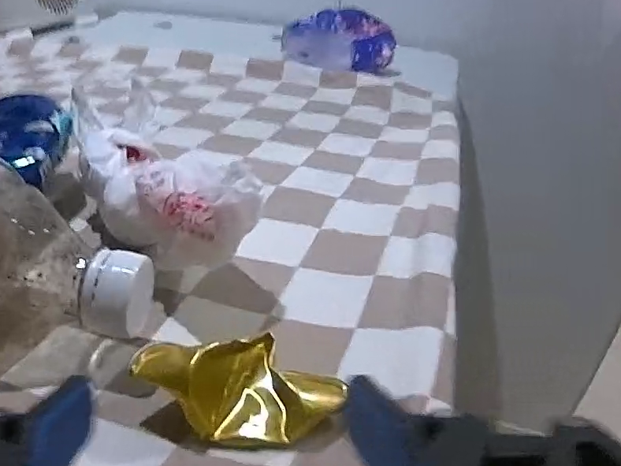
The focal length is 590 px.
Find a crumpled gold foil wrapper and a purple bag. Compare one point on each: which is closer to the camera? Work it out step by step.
Crumpled gold foil wrapper: at (239, 396), depth ~ 19.5 cm
Purple bag: at (338, 41), depth ~ 58.5 cm
Compare the depths: 19.5 < 58.5
Closer: crumpled gold foil wrapper
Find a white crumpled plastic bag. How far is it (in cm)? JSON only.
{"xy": [172, 191], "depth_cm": 23.2}
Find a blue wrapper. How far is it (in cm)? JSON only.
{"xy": [11, 128], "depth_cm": 30.2}
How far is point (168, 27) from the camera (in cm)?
83.0
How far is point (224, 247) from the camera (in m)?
0.236
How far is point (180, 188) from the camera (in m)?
0.231
